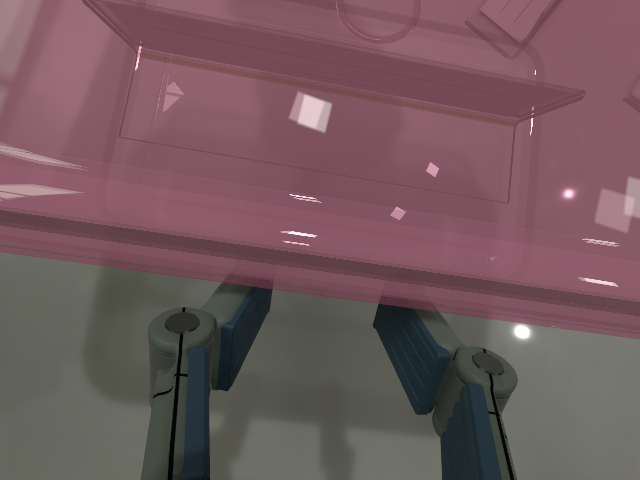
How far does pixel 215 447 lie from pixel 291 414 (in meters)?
0.054

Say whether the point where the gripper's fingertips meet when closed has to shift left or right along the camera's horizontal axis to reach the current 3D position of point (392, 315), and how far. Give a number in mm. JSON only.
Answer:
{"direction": "right", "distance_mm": 22}

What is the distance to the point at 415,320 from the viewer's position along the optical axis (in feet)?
0.353

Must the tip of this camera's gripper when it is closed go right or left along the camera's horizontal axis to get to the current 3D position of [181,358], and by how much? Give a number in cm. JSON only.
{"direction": "left", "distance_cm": 3.2}

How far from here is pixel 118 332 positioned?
0.244 metres

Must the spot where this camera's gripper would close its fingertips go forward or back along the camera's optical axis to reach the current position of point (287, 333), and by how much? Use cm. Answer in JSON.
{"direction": "forward", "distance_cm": 12.9}

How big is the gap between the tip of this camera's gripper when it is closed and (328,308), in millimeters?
136

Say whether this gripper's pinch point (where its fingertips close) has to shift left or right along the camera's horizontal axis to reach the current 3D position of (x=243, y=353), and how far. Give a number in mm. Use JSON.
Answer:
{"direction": "left", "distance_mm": 25}

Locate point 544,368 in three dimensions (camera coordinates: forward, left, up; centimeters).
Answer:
(26.8, -16.5, -9.4)

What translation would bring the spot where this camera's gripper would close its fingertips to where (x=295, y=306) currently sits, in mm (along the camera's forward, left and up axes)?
(132, 20, -24)

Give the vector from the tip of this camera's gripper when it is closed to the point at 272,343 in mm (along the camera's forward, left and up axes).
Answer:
(128, 35, -49)

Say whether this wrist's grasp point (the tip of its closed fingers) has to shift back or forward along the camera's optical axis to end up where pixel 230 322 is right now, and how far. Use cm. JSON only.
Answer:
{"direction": "back", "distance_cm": 3.3}

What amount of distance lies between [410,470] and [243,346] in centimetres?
21.5

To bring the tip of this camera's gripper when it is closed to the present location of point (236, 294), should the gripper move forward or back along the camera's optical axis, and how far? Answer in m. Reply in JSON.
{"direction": "back", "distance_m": 0.023}

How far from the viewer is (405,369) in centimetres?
11.1

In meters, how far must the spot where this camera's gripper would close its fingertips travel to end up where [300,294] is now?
0.135

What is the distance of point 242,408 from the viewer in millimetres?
247

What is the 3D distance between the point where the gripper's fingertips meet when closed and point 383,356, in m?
0.152

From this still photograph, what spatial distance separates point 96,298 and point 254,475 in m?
0.159

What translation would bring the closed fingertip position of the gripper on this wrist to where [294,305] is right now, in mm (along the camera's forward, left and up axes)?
(132, 20, -23)
